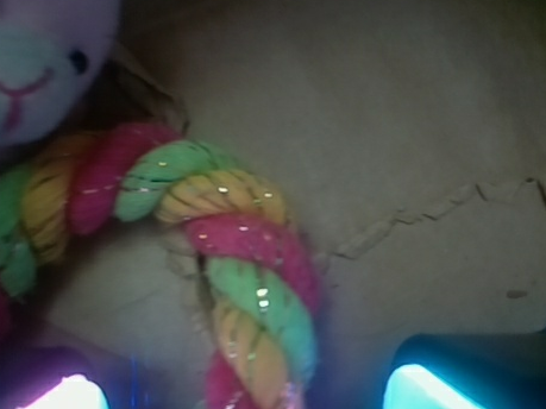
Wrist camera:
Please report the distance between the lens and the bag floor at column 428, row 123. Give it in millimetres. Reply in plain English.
From where the picture was taken, the bag floor at column 428, row 123 is about 90 millimetres away.
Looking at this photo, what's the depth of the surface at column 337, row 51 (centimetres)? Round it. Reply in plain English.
The distance from the camera to the surface at column 337, row 51 is 9 centimetres.
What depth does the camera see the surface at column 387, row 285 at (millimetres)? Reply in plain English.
From the lens, the surface at column 387, row 285 is about 83 millimetres away.
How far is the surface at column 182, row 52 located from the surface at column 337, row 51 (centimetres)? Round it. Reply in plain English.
A straight line from the surface at column 182, row 52 to the surface at column 337, row 51 would be 4 centimetres long.
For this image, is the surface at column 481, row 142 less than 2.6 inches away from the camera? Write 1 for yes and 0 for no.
0
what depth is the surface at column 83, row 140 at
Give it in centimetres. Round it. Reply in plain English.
The z-distance from the camera to the surface at column 83, row 140 is 7 centimetres.
